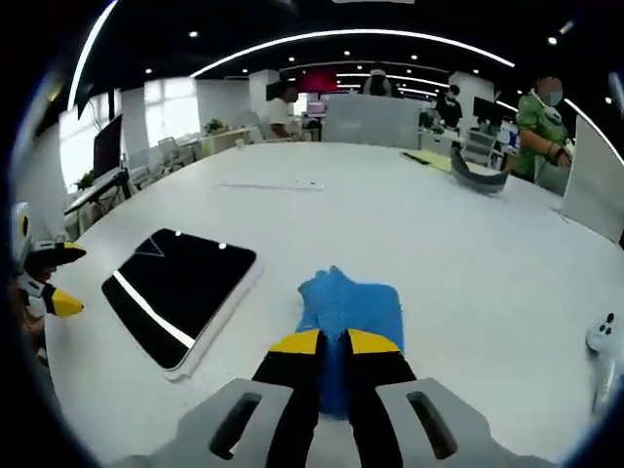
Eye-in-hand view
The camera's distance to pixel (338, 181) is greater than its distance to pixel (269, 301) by 24 cm.
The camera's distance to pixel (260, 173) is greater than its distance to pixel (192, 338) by 36 cm.
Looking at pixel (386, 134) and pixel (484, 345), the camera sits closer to pixel (484, 345).
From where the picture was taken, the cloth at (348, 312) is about 13 cm away.
